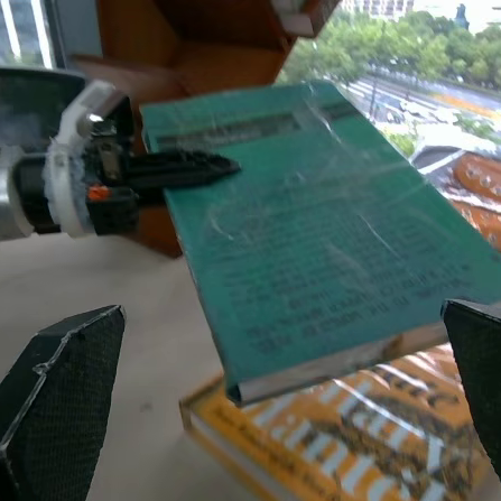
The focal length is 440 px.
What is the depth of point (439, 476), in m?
0.24
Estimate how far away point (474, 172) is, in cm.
49.3
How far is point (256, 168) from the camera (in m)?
0.29
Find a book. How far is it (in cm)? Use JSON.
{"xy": [327, 257], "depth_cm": 22.5}
